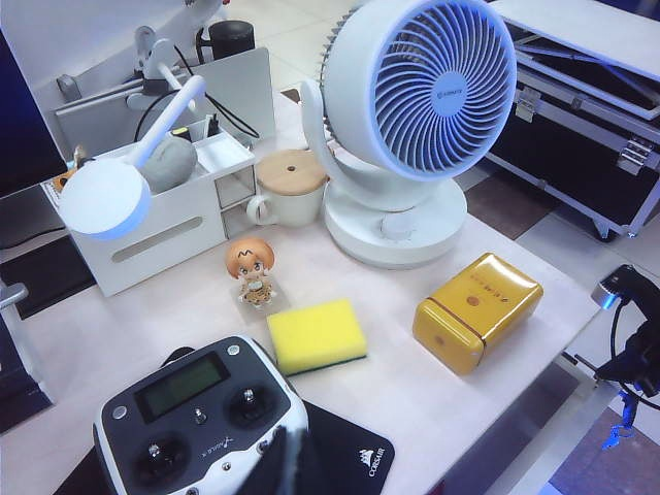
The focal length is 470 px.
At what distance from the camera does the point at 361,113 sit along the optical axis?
0.474 m

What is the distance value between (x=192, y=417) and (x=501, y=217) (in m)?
1.689

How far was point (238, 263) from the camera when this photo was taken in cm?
53.4

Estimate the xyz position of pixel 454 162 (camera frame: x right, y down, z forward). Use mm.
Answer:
(134, -100, 543)

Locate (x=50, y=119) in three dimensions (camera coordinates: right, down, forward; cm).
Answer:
(-37.3, -16.8, 60.8)

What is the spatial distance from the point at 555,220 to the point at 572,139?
1.158 feet

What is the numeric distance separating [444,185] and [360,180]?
5.77 inches

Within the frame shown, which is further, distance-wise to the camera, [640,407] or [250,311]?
[640,407]

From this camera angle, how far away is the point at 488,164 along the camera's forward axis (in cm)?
214.5

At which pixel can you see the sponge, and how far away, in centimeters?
[317, 336], 53.0 centimeters

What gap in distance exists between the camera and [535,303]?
55.2cm

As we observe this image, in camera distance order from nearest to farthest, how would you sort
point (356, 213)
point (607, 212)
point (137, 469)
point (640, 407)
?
point (137, 469)
point (356, 213)
point (640, 407)
point (607, 212)

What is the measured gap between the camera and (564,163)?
1.767m

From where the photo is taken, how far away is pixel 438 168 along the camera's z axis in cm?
53.7

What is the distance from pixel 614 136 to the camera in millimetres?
1570

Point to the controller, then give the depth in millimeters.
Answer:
(196, 413), 438 millimeters

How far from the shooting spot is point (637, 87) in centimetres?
153.2

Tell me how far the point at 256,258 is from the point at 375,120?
0.203 metres

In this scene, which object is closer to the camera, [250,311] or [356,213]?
[250,311]
